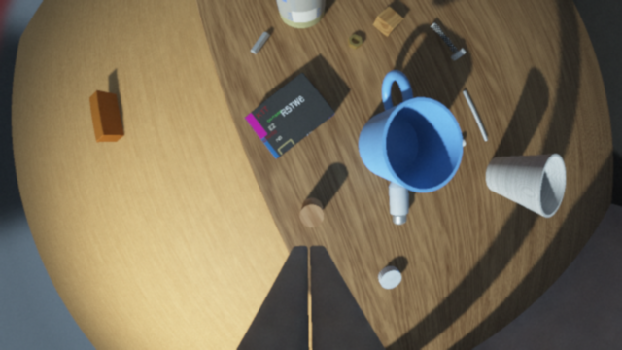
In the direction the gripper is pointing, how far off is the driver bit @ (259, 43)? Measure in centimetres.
21.6 cm
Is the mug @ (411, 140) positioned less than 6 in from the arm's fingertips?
No
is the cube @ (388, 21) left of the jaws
No
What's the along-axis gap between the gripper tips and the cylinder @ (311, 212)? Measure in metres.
0.130 m
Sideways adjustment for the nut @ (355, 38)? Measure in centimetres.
Right by 6.0 cm
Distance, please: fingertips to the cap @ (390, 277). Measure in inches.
9.3 in
